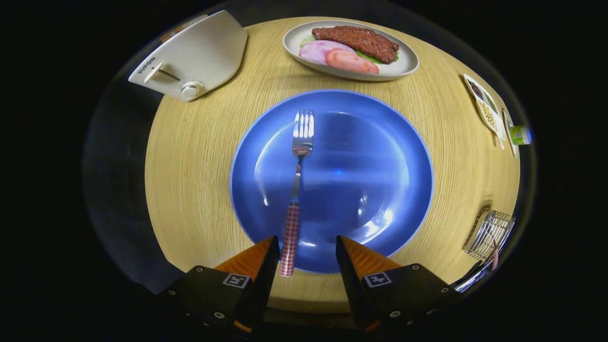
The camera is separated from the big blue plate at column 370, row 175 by 15.6 cm.
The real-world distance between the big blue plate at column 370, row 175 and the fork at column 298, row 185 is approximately 7.8 cm.
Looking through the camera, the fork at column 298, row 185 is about 16.2 cm away.
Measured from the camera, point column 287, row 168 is 16.5 cm away.
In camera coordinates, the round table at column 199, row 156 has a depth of 18.6 cm.
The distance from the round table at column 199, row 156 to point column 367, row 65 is 27.6 cm.
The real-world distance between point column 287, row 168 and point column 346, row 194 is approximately 7.0 cm.
